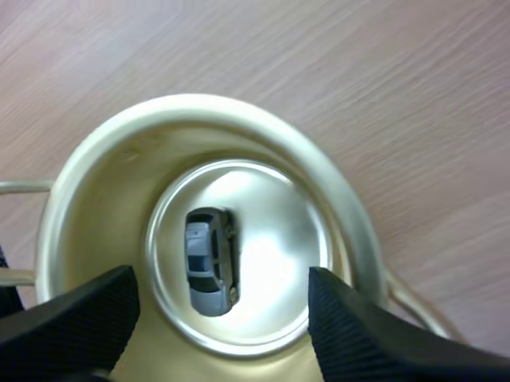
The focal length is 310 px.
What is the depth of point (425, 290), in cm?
16.4
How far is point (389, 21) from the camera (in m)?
0.17
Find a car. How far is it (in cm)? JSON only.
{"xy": [209, 261], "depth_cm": 16.9}
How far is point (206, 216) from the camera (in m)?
0.17
